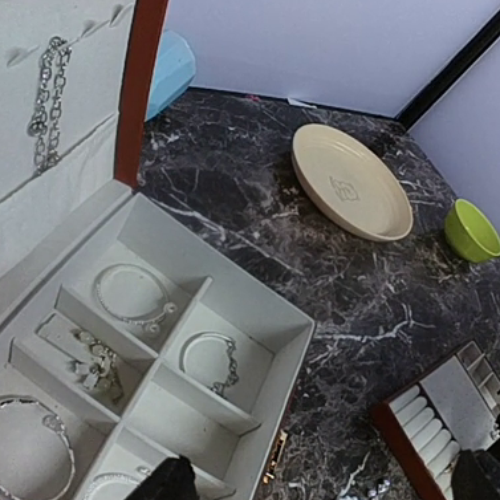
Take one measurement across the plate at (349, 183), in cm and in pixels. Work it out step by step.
Real span: about 19.6 cm
Opposite edges: (297, 131), (403, 237)
Span in pixels = sqrt((403 - 297)^2 + (237 - 131)^2) = 150 px
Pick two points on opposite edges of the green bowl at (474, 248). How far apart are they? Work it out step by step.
Real span: about 9.9 cm
Opposite edges: (451, 210), (490, 259)
Span in pixels = sqrt((490 - 451)^2 + (259 - 210)^2) = 63 px
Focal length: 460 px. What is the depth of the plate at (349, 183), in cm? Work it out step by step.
Depth = focal length * real span / span in pixels = 460 * 19.6 / 150 = 60.1 cm
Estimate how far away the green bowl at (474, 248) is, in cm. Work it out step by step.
Depth = focal length * real span / span in pixels = 460 * 9.9 / 63 = 72.3 cm
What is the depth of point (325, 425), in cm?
36.2
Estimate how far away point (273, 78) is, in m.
0.670
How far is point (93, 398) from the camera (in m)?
0.230
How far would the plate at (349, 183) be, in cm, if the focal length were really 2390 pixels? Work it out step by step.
Depth = focal length * real span / span in pixels = 2390 * 19.6 / 150 = 312.3 cm
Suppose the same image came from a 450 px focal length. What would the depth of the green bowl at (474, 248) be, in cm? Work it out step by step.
Depth = focal length * real span / span in pixels = 450 * 9.9 / 63 = 70.7 cm
